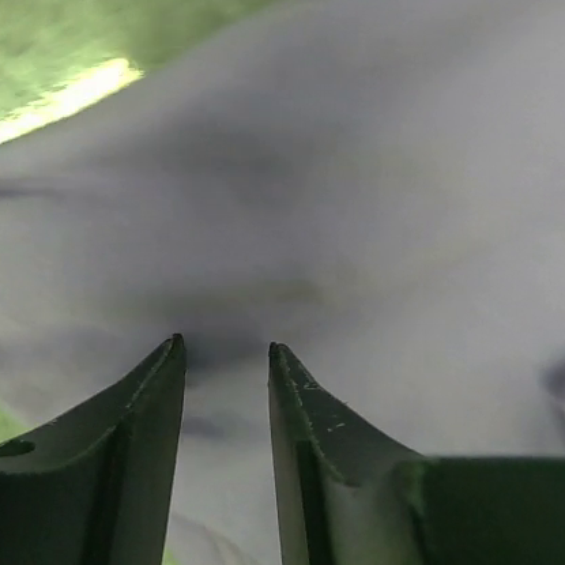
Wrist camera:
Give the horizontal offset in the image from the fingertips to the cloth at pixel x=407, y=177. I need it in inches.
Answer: 2.0 in right
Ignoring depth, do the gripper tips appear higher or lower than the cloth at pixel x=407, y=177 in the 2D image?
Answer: lower
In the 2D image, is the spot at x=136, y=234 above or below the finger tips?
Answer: above
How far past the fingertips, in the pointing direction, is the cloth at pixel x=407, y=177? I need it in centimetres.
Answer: ~3.8 cm
